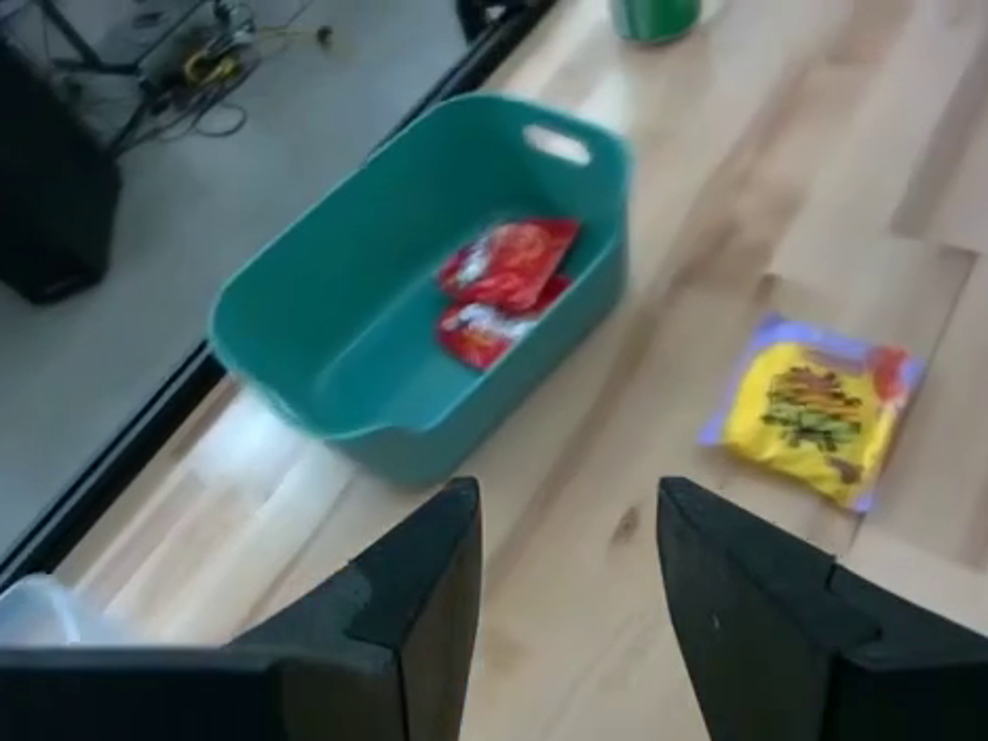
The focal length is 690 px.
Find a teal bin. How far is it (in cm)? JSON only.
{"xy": [355, 317], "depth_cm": 40.9}
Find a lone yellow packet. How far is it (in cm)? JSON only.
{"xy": [815, 412], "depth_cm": 28.9}
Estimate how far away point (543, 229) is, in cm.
38.7
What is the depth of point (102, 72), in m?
2.98
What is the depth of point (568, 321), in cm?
33.8
